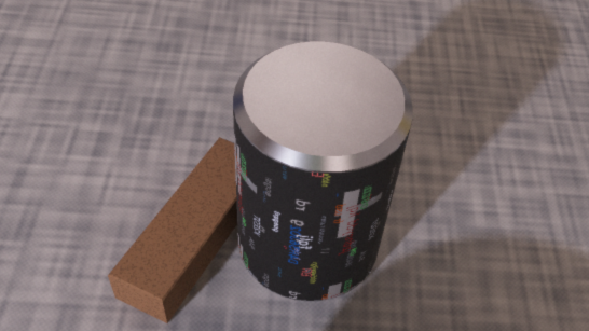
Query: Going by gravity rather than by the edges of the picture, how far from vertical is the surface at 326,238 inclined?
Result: About 0°.
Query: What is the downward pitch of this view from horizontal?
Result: About 50°.
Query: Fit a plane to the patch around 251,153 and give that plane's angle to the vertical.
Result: About 0°.
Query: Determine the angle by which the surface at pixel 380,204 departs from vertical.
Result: About 0°.
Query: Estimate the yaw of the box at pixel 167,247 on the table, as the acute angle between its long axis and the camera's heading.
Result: About 24°.
